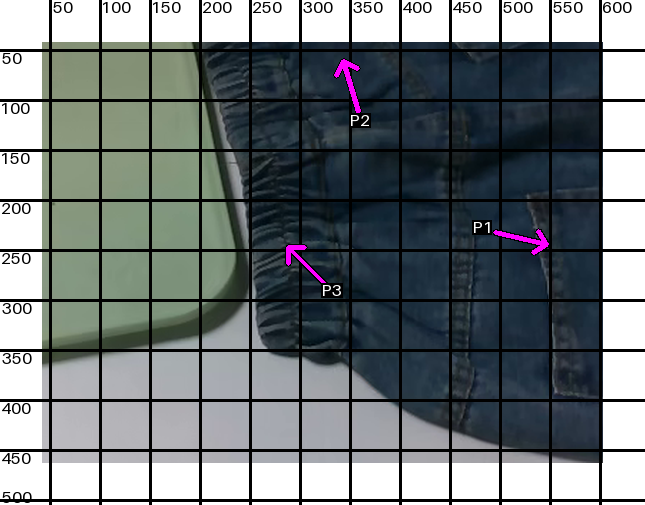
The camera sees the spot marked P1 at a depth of 420 mm.
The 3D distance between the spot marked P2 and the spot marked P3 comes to 117 mm.
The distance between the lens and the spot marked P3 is 409 mm.
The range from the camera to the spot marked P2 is 466 mm.
